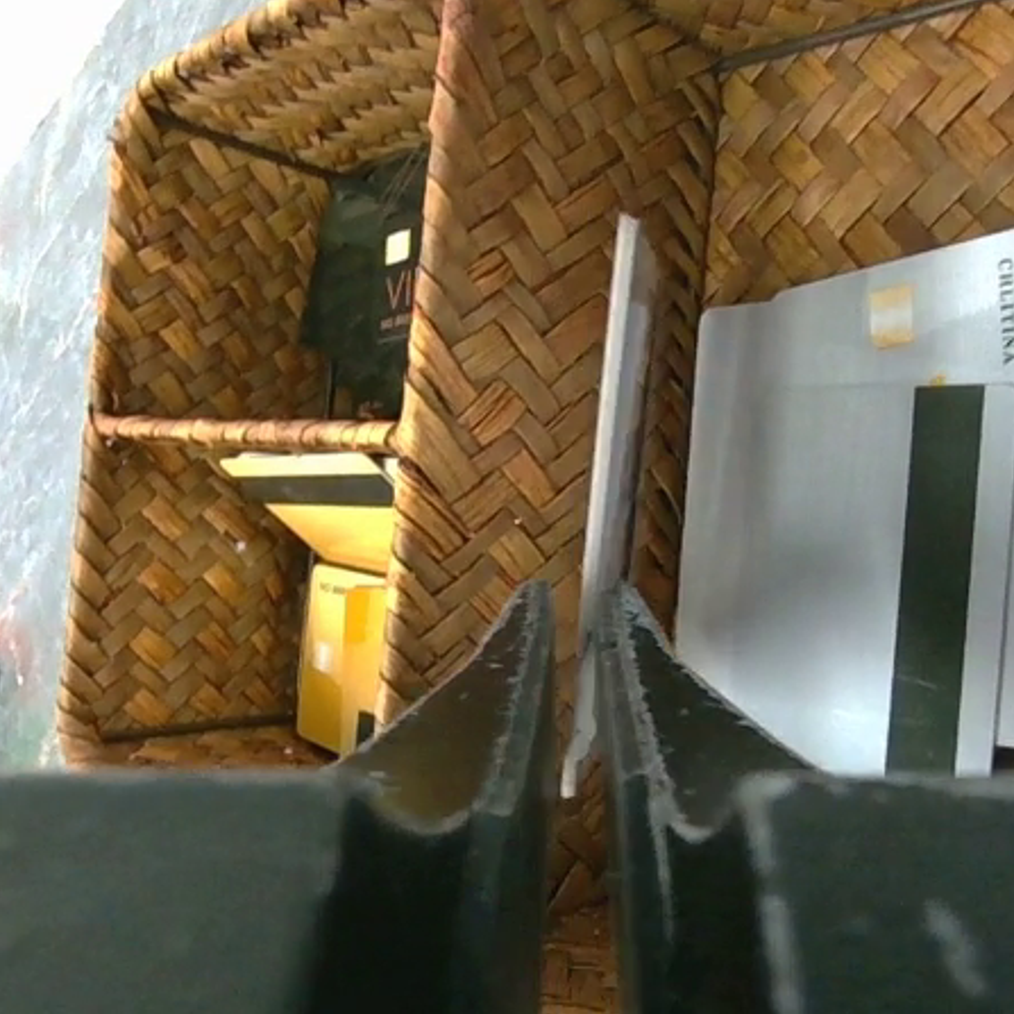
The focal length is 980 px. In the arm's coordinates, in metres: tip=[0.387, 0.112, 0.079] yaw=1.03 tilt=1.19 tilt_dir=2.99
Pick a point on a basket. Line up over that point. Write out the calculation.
Basket: pixel (835, 103)
Where the gripper would land: (782, 607)
Offset right in the image ~ 0.014 m
Offset up in the image ~ 0.103 m
Image right, in the arm's axes = (cos(yaw), sin(yaw)) = (cos(1.03), sin(1.03)) = (0.515, 0.857)
Image up, in the arm's axes = (-sin(yaw), cos(yaw)) = (-0.857, 0.515)
Move = offset right * image right + offset up * image up = 0.014 * (0.515, 0.857) + 0.103 * (-0.857, 0.515) = (-0.081, 0.065) m
Target = tip + move = (0.387, 0.112) + (-0.081, 0.065) = (0.306, 0.177) m
Distance to move = sqrt((-0.081)**2 + 0.065**2) = 0.104 m
Lined up before moving (within 0.02 m)? 0.104 >= 0.02, so no
